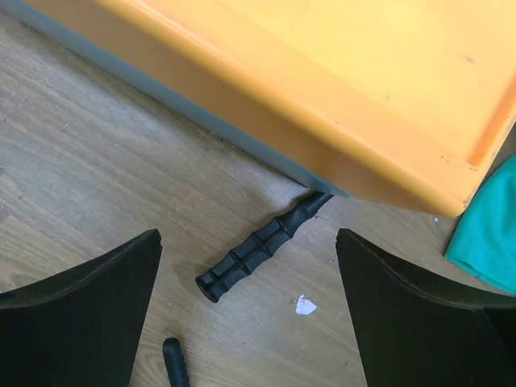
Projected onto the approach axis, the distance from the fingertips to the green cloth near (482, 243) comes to 4.9 centimetres.
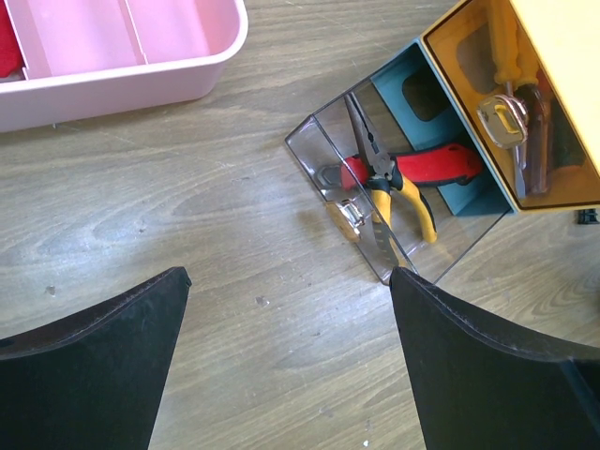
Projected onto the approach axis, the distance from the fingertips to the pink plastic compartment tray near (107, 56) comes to 18.9 centimetres.
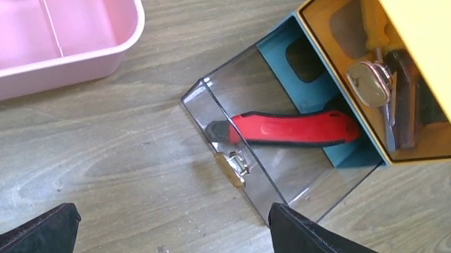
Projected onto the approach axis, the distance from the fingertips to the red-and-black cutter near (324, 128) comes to 17.5 centimetres.
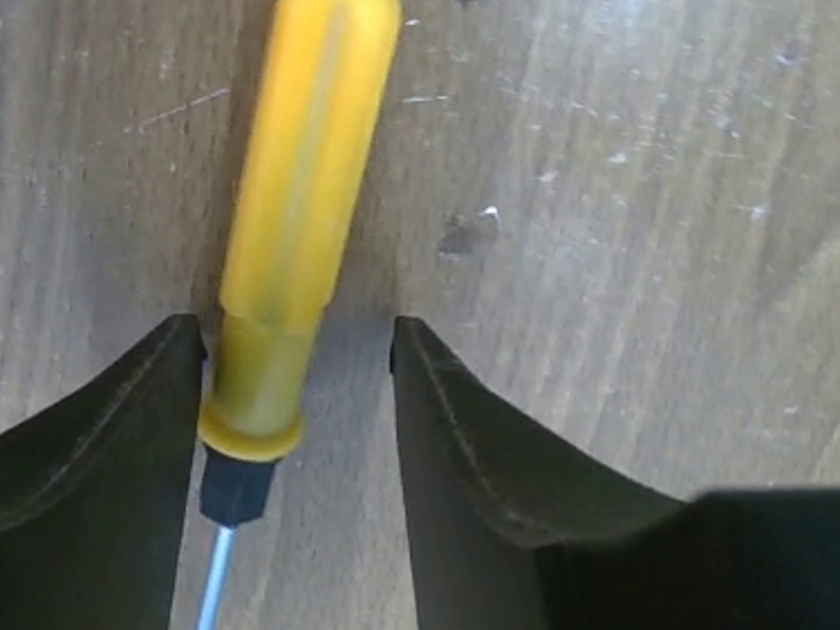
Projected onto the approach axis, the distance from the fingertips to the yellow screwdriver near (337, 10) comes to 1.9 centimetres.
